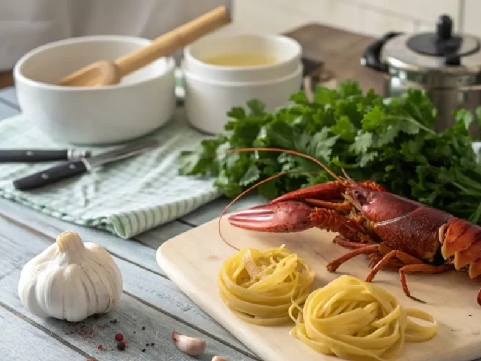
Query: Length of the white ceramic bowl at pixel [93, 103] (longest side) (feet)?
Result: 0.6 feet
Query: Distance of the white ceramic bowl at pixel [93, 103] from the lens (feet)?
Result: 4.0 feet
